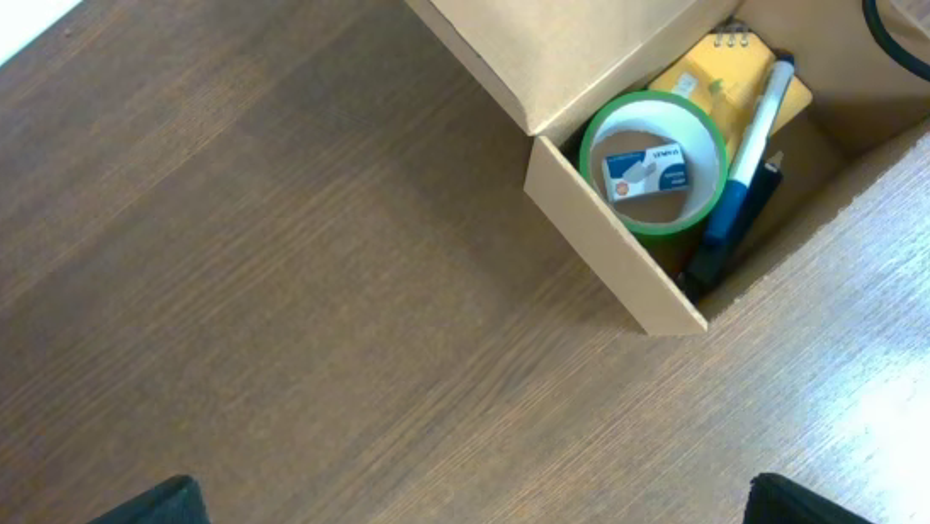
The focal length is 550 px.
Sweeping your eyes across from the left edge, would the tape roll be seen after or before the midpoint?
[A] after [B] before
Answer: A
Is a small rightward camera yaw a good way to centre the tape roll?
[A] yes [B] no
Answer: A
